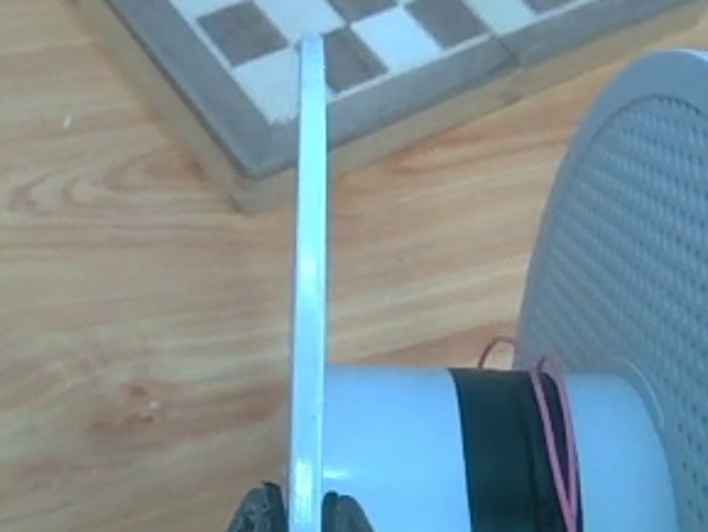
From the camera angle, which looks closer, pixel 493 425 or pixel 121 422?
pixel 493 425

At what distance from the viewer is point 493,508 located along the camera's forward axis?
0.568 ft

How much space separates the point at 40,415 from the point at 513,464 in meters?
0.225

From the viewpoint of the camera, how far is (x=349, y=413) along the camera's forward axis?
0.604 feet

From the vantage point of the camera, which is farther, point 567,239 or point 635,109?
point 567,239

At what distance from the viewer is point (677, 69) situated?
18.3 cm

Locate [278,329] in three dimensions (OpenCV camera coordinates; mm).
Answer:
(-29, 25, 400)

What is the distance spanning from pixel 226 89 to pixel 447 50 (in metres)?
0.102

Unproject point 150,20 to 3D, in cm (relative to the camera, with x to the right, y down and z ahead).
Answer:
(-8.4, -9.9, 44.6)

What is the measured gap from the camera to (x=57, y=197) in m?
0.414

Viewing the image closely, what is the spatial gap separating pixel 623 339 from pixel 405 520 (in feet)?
0.184

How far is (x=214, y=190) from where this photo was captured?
1.419ft

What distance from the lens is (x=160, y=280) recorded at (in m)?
0.402

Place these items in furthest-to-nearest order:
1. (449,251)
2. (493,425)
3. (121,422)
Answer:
(449,251), (121,422), (493,425)

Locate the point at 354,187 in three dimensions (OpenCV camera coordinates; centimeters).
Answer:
(-0.1, -3.2, 45.0)

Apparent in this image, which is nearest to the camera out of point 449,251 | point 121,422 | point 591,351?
point 591,351

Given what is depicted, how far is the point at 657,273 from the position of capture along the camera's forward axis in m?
0.185

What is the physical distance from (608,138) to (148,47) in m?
0.270

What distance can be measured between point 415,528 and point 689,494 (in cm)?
4.4

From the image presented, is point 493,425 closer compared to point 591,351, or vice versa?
point 493,425

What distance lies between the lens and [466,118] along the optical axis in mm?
484

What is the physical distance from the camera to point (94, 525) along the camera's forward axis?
0.339 meters

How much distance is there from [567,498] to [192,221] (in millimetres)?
273
